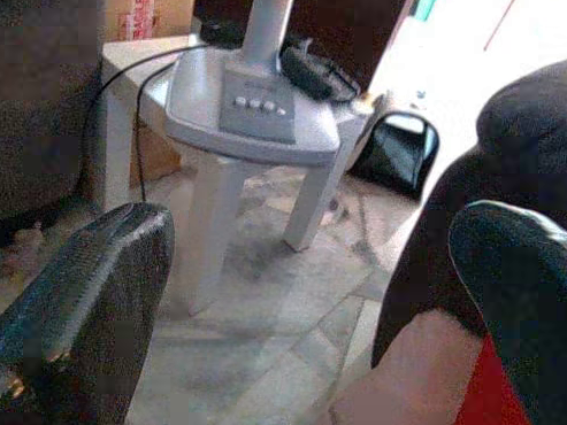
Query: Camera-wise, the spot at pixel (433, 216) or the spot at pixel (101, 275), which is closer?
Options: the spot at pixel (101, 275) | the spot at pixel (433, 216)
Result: the spot at pixel (101, 275)
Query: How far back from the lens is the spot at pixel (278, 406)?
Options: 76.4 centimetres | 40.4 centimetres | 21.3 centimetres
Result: 76.4 centimetres
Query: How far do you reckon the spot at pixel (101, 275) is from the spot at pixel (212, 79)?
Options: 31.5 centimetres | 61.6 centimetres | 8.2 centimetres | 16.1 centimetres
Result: 61.6 centimetres
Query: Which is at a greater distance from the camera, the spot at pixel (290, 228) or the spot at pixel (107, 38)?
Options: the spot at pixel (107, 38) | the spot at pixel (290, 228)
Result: the spot at pixel (290, 228)
